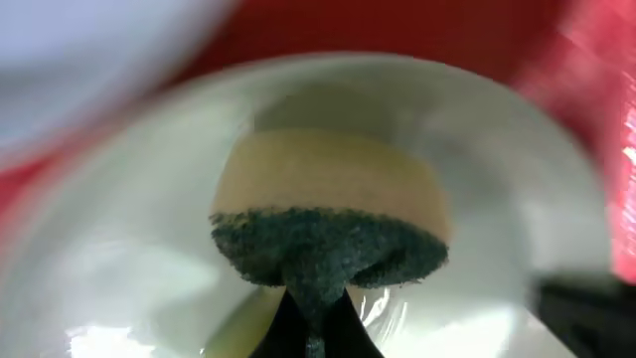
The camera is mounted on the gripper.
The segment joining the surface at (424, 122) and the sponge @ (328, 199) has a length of 4cm.
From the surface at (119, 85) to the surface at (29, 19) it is 2cm.
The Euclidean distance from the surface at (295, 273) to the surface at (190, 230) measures 4cm.
